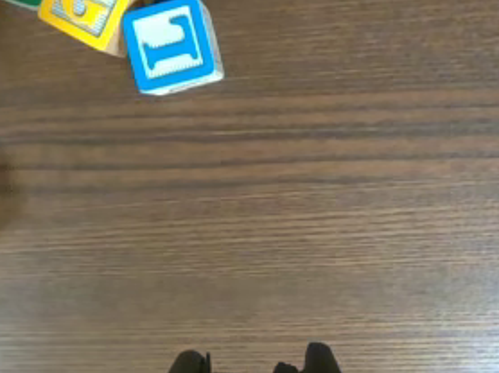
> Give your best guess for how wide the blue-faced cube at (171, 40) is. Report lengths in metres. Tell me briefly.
It measures about 0.03 m.
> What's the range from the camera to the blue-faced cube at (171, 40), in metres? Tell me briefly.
About 0.22 m from the camera.
